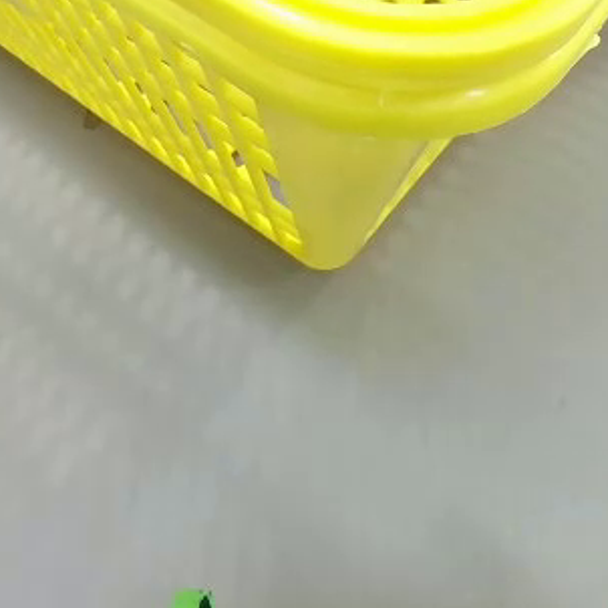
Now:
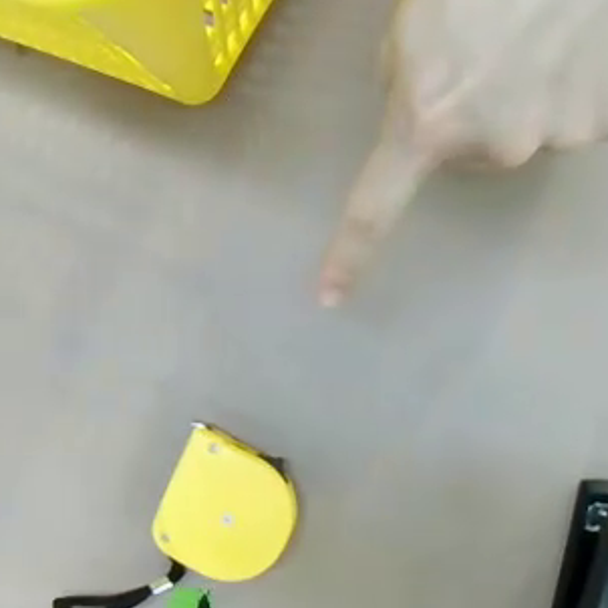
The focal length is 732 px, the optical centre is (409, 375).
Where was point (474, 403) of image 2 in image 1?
out of view
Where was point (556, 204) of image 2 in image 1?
out of view
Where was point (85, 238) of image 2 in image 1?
[128, 405]
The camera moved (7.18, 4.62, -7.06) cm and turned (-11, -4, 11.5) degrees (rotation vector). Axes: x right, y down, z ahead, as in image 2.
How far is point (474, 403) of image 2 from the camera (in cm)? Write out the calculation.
In image 1: out of view, so can't triangulate
Depth by eye ≈ 32.9 cm
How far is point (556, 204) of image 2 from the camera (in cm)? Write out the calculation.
In image 1: out of view, so can't triangulate
Depth by eye ≈ 33.2 cm
